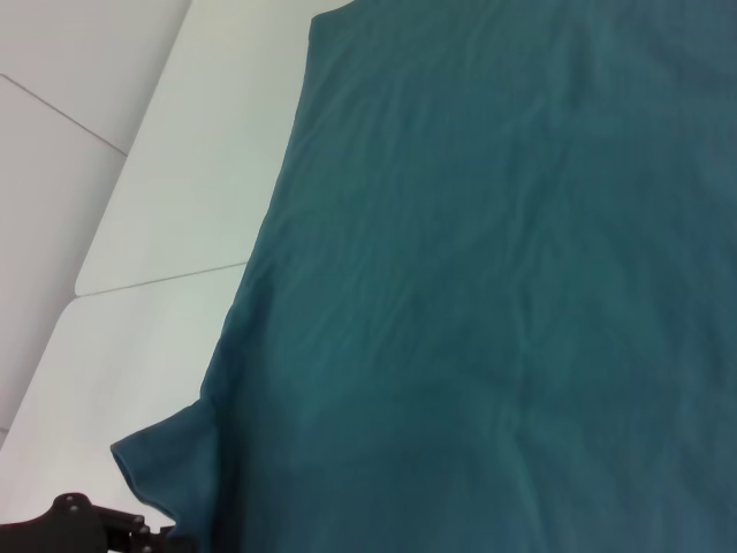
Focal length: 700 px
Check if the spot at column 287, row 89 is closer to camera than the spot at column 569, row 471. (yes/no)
No.
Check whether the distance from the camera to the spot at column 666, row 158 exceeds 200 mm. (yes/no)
Yes.
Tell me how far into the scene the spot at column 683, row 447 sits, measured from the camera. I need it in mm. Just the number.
306
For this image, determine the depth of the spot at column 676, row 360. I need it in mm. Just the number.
325
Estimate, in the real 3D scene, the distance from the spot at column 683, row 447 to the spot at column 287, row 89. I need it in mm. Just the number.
538
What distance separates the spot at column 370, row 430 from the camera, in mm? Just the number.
430
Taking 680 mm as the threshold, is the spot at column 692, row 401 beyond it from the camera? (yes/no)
No.
